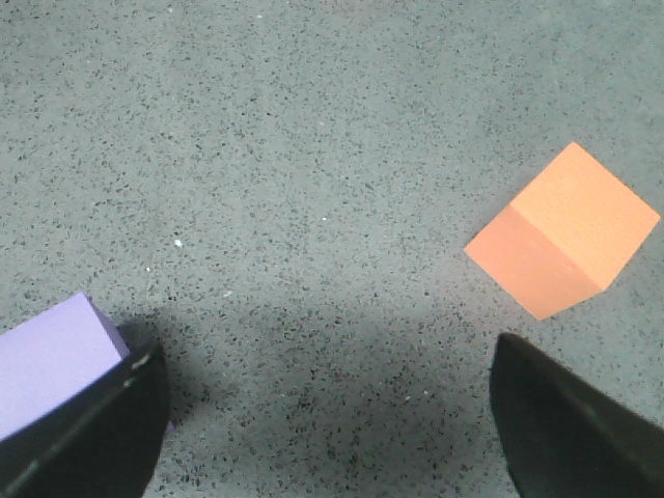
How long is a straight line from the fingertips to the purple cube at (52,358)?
13.3 centimeters
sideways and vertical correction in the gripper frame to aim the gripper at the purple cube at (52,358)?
10.7 centimeters left, then 4.0 centimeters down
